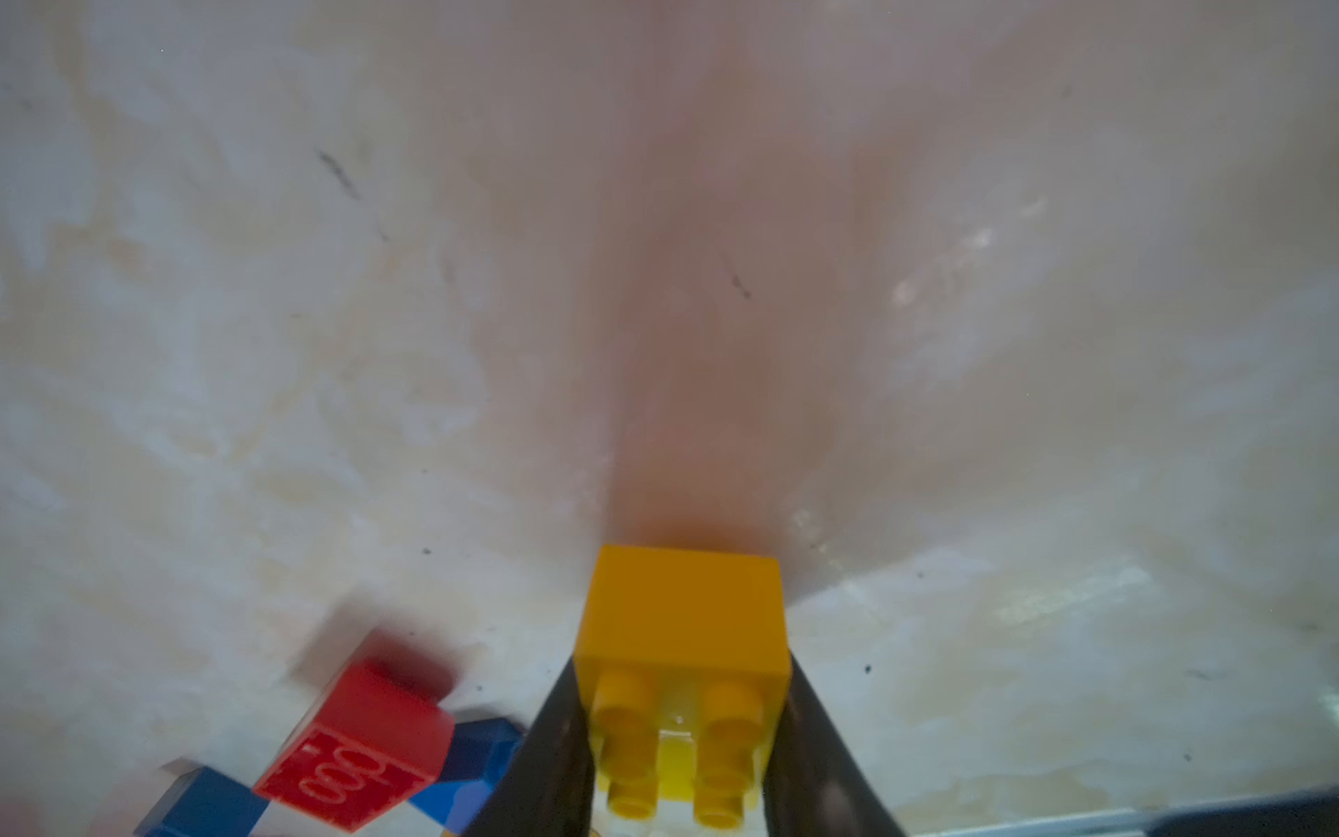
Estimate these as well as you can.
End to end, the studded yellow brick seen at <681, 658> spans about 2 in.
Comparing the studded yellow brick seen at <681, 658> with the blue square plastic brick seen at <206, 806>, the object at greater depth is the blue square plastic brick.
